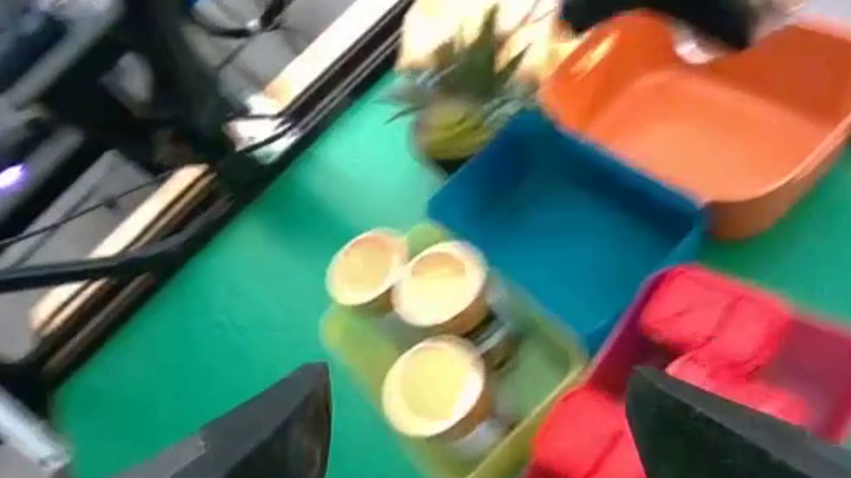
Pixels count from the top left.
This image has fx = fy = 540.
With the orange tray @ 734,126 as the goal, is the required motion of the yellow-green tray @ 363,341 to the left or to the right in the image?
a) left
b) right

b) right

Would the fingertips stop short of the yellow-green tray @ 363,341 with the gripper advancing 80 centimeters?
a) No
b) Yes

a) No

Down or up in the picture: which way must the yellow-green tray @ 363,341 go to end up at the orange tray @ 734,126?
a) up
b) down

a) up

